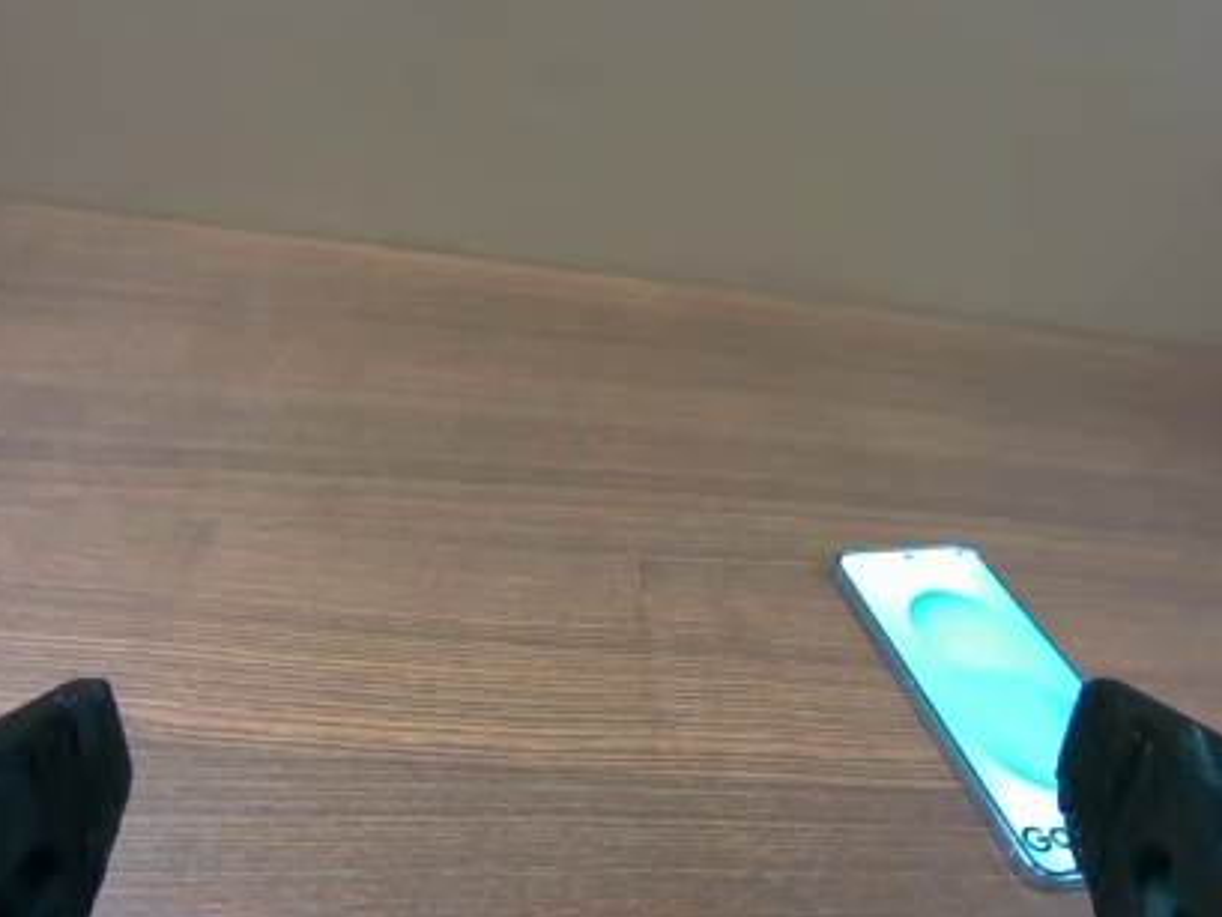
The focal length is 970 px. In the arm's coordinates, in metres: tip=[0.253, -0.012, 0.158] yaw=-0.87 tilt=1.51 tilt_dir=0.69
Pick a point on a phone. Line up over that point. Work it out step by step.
Phone: pixel (993, 682)
Where the gripper would land: below the picture
Offset right in the picture ≈ 0.173 m
Offset up in the picture ≈ 0.186 m
Picture right, in the arm's axes = (cos(yaw), sin(yaw)) = (cos(-0.87), sin(-0.87)) = (0.645, -0.764)
Picture up, in the arm's axes = (-sin(yaw), cos(yaw)) = (0.764, 0.645)
Move = offset right · picture right + offset up · picture up = 0.173 · (0.645, -0.764) + 0.186 · (0.764, 0.645) = (0.254, -0.012) m
Target = tip + move = (0.253, -0.012) + (0.254, -0.012) = (0.507, -0.024) m
Distance to move = √(0.254² + (-0.012)²) = 0.254 m
Lined up before the move (within 0.02 m)? 0.254 ≥ 0.02, so no
